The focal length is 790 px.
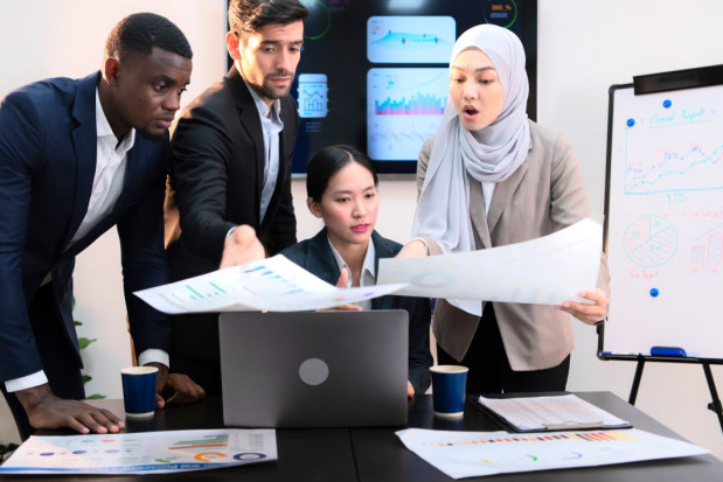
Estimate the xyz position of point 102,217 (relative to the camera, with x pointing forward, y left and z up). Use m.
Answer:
(1.74, 0.57, 0.05)

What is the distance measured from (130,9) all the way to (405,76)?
1.19 meters

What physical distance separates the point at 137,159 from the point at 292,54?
0.44 metres

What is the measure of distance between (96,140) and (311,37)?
1.80 metres

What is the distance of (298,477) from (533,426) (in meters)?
0.45

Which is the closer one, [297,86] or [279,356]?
[279,356]

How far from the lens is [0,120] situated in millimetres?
1508

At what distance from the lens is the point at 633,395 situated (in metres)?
2.79

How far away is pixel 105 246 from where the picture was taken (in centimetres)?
333

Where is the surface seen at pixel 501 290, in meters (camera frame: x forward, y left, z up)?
(1.33, -0.24, -0.08)

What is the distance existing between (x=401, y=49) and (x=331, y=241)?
156cm

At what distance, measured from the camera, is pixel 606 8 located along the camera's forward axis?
10.9 ft

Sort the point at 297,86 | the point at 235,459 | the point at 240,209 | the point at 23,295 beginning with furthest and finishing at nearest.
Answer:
the point at 297,86 → the point at 240,209 → the point at 23,295 → the point at 235,459

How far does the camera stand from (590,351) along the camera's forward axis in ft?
11.0

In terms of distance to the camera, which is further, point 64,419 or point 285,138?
point 285,138

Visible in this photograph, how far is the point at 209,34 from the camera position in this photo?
3.28 m

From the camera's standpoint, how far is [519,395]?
165 cm

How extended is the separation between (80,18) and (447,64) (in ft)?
5.07

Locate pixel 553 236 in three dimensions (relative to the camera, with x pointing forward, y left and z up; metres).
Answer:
(1.28, -0.31, 0.01)

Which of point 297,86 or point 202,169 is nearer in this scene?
point 202,169

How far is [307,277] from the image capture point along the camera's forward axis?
1.18 m

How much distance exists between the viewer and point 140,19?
1574 millimetres

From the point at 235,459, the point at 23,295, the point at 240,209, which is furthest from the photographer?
the point at 240,209
